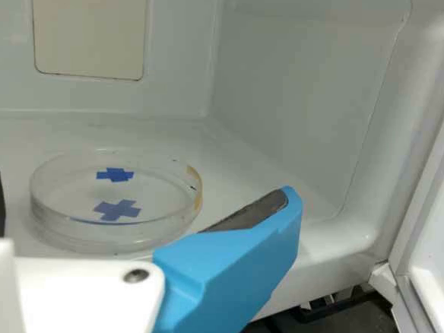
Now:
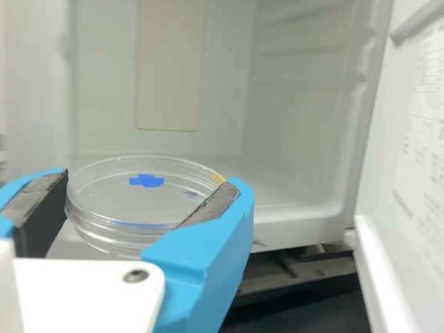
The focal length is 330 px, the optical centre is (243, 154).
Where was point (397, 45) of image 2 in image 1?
out of view
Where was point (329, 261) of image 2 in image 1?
[344, 318]
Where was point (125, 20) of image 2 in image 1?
out of view
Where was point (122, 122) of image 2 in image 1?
[13, 60]
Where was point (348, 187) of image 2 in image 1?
[391, 204]
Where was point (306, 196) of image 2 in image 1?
[310, 205]
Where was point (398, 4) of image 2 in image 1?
out of view
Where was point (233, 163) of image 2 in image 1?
[194, 134]
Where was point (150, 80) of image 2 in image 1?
out of view
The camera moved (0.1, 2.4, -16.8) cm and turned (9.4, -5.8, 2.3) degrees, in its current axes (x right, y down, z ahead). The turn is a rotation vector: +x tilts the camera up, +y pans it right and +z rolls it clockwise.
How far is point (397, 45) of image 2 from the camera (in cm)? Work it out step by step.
Same point in image 1: out of view, so can't triangulate
Depth: about 27.8 cm
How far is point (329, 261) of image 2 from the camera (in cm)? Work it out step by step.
Same point in image 1: (344, 318)
Lens distortion: small
Without the rotation = (344, 318) rotated by (-9.4, 5.8, -2.3) degrees = (404, 395)
Parallax in y = 395 - 261 = 134 px
Pixels from centre = 395 - 154 = 241 px
Depth = (focal length * move down - pixels from centre * move ahead) / parallax = (330 * 2.4 - 241 * (-16.8)) / 134 = (792 - (-4048.8)) / 134 = 4840.8 / 134 = 36.1 cm
